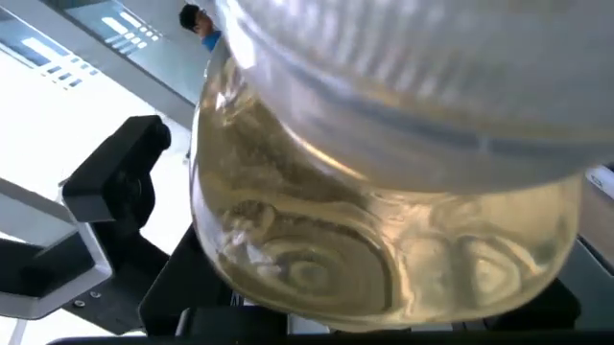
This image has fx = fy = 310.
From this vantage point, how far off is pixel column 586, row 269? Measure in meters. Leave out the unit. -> 1.007
